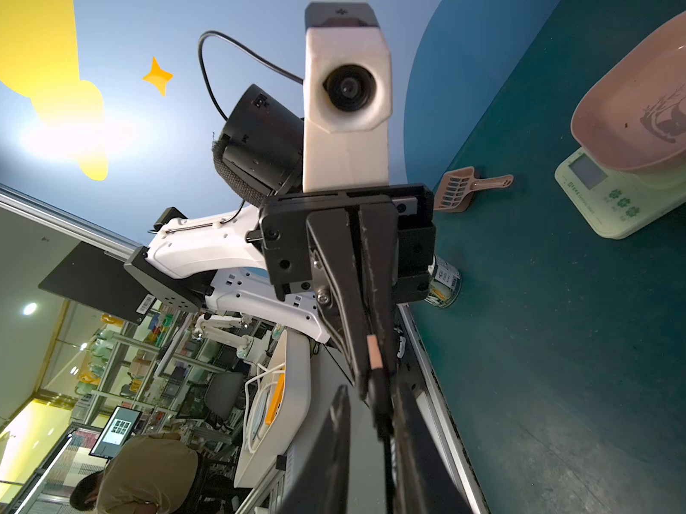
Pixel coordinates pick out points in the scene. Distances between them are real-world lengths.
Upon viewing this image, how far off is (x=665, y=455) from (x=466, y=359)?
207 millimetres

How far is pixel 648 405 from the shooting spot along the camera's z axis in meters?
0.220

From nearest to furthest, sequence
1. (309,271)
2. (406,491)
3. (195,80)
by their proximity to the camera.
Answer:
(406,491) < (309,271) < (195,80)

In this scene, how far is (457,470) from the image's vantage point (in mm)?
347

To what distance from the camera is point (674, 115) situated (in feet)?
0.805

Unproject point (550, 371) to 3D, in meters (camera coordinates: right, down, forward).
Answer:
(0.222, 0.114, 0.296)

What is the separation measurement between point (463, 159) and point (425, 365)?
0.422 metres

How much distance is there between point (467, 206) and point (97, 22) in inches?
30.17

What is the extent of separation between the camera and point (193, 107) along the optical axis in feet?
2.076

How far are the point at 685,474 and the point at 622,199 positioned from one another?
22.3 centimetres

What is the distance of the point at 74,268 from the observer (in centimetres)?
76.2

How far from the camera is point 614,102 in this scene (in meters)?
0.294

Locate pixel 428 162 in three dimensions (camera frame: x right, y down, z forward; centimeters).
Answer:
(22.2, -22.6, 71.4)

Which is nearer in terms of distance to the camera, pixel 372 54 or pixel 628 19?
pixel 372 54

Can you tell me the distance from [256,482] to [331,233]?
3.001 ft

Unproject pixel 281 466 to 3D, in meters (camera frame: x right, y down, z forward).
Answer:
(-0.149, 0.491, 0.767)

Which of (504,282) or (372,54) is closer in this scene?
(372,54)

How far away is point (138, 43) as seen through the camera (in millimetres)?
574

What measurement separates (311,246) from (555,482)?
0.310m

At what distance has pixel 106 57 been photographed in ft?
1.919

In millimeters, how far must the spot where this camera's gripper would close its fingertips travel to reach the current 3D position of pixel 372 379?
8

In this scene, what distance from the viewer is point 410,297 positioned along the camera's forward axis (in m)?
0.180

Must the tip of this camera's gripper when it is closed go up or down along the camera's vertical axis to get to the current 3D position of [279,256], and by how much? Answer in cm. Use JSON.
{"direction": "up", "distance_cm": 4.7}

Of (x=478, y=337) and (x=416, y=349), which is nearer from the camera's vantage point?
(x=478, y=337)

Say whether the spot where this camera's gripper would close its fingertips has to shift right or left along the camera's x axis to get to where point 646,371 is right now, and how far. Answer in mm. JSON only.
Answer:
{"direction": "right", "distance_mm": 248}

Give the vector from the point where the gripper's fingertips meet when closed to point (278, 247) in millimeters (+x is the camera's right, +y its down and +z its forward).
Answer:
(-44, -51, 68)

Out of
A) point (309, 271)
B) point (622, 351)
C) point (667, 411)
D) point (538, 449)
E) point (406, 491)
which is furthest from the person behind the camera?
point (538, 449)
